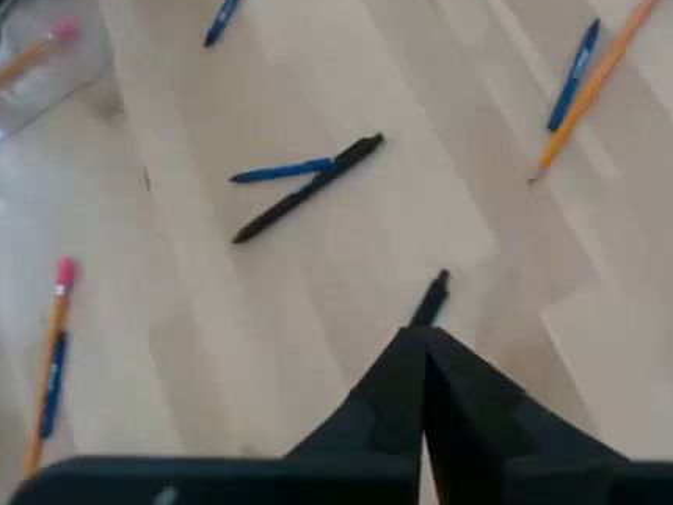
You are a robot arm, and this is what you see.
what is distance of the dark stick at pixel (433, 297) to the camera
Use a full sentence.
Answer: The dark stick at pixel (433, 297) lies at roughly 35.7 centimetres from the camera.
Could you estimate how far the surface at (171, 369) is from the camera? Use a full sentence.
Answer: The distance from the camera to the surface at (171, 369) is 42.1 centimetres.
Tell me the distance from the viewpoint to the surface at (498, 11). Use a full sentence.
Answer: The camera sees the surface at (498, 11) at a depth of 38.4 centimetres.
